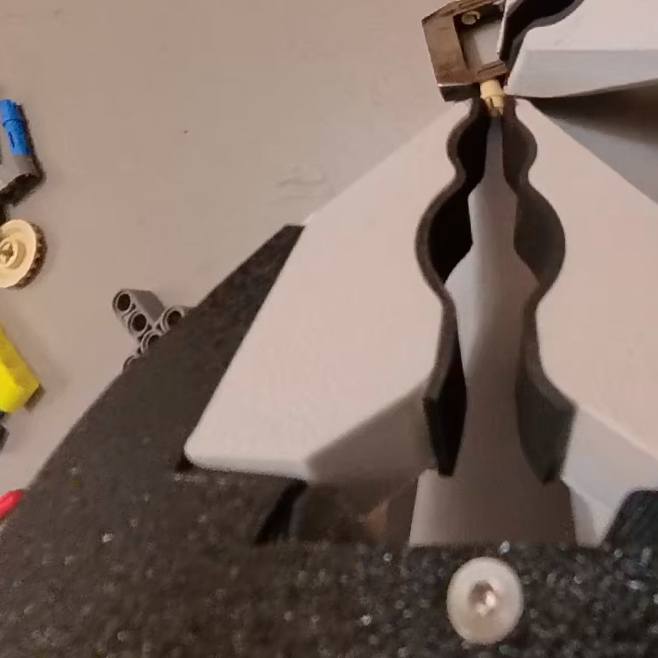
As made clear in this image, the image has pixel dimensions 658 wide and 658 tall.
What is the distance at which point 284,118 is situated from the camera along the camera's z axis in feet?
0.570

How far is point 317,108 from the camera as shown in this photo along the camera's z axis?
16.8 centimetres

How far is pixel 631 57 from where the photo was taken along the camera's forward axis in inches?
3.43

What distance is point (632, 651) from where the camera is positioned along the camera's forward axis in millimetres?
50

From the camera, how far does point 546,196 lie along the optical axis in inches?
3.72

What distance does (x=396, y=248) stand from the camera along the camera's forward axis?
0.092 meters

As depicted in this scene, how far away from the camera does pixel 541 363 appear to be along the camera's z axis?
0.073m
